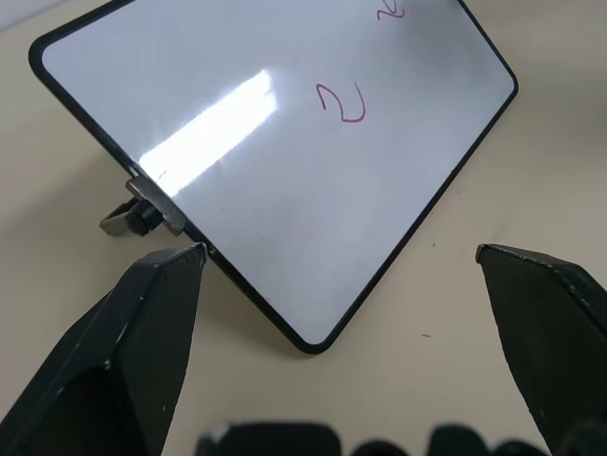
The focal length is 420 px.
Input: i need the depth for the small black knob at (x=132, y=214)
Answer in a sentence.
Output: From the viewpoint of this photo, the small black knob at (x=132, y=214) is 18.3 centimetres away.
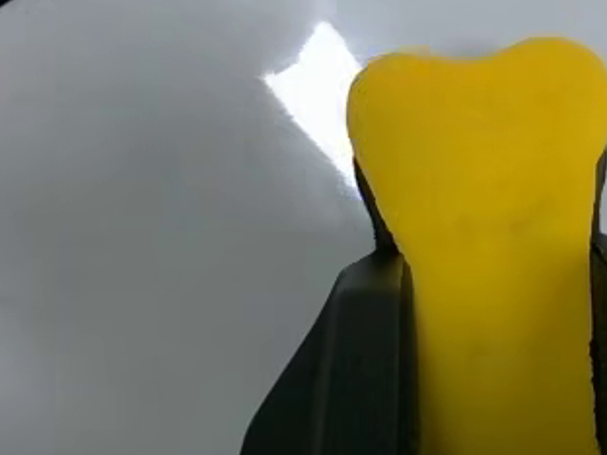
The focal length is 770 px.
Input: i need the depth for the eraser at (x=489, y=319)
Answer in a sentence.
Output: From the viewpoint of this photo, the eraser at (x=489, y=319) is 8.9 centimetres away.
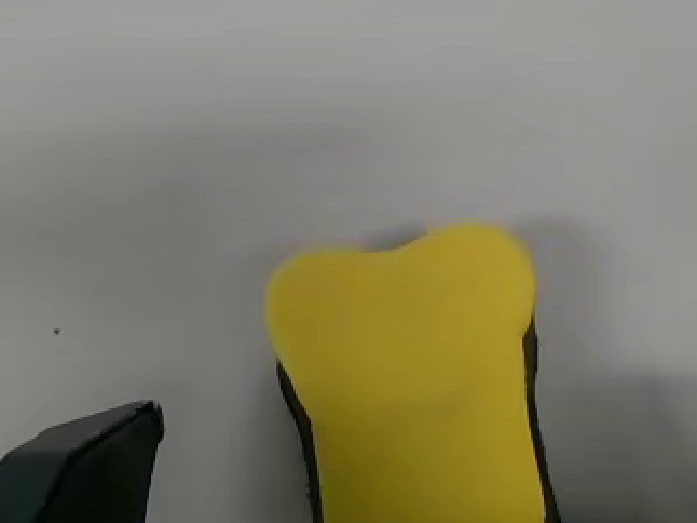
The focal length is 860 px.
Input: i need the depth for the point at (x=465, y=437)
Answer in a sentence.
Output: From the viewpoint of this photo, the point at (x=465, y=437) is 9.8 centimetres away.
